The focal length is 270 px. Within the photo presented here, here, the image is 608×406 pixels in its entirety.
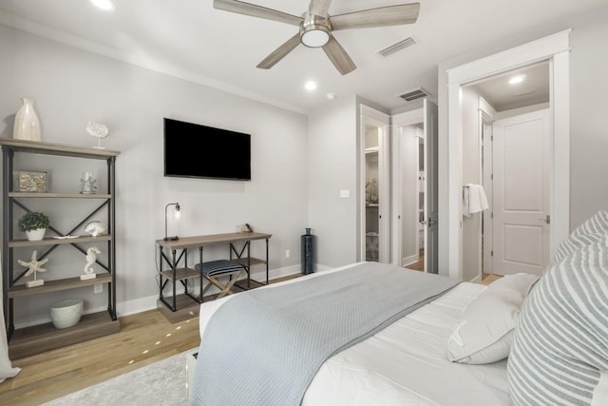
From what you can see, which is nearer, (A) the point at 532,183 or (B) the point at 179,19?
(B) the point at 179,19

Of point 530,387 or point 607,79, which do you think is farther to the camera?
point 607,79

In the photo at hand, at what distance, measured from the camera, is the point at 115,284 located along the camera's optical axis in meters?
2.59

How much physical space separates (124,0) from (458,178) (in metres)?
3.31

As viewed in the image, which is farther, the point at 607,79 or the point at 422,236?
the point at 422,236

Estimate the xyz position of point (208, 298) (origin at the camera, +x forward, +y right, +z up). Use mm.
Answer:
(3275, -1146, -1140)

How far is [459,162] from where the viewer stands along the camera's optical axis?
2844 mm

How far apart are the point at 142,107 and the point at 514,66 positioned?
3710mm

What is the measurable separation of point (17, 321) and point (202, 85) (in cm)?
293

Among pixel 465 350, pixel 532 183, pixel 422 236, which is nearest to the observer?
pixel 465 350

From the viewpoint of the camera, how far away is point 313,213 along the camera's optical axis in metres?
4.51

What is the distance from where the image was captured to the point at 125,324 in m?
2.60

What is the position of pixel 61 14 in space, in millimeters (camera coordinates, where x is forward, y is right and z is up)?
(2242, -1994, 1545)

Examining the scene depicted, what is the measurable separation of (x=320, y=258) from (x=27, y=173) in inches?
139

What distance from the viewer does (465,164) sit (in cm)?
320

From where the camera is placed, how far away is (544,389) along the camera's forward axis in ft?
2.03

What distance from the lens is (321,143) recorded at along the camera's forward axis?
4.36 meters

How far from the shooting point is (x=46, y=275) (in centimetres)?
243

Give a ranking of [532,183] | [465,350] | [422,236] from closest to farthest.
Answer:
[465,350] → [532,183] → [422,236]

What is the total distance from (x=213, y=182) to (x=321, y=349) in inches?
115

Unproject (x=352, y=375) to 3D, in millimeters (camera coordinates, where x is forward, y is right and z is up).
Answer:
(880, 158, -554)

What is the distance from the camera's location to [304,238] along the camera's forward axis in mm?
4348

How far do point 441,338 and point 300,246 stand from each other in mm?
3424
